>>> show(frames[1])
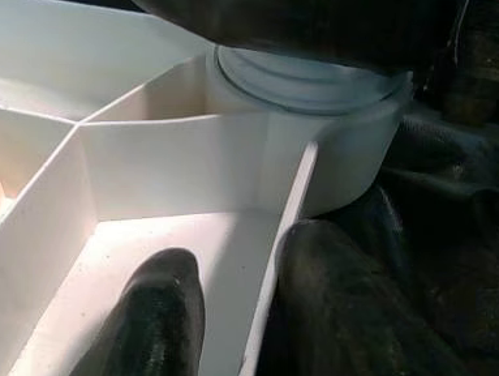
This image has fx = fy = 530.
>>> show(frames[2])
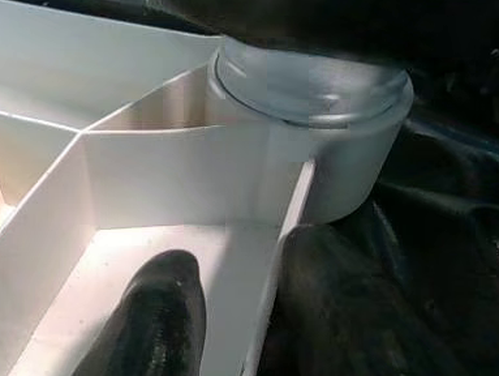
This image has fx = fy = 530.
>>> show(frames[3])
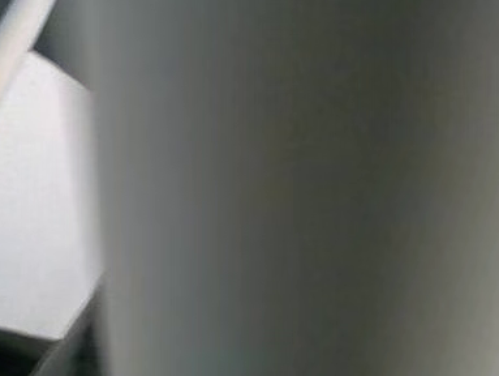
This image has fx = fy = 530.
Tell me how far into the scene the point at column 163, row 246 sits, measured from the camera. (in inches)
2.4 in
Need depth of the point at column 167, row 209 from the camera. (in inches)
2.4 in
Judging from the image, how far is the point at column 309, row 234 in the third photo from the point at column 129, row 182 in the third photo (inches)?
0.8 in
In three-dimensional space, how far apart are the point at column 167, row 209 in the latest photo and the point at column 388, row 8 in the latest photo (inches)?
1.2 in
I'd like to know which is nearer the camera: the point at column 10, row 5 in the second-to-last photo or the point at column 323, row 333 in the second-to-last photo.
the point at column 323, row 333 in the second-to-last photo
